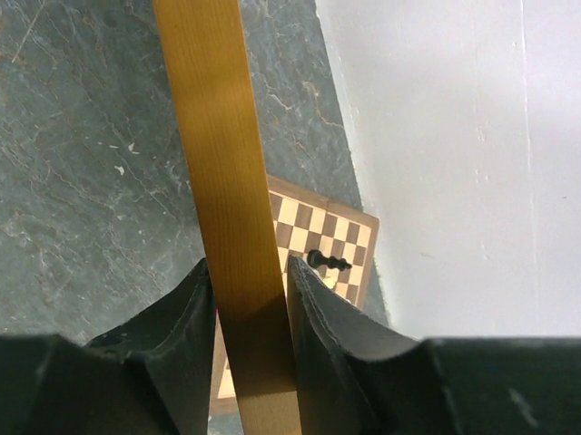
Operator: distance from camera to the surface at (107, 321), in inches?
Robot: 14.5
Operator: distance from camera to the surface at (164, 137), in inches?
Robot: 15.6
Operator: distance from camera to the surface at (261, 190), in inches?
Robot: 4.3
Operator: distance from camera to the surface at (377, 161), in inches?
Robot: 24.7
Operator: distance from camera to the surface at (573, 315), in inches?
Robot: 21.8
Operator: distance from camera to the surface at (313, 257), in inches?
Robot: 20.8
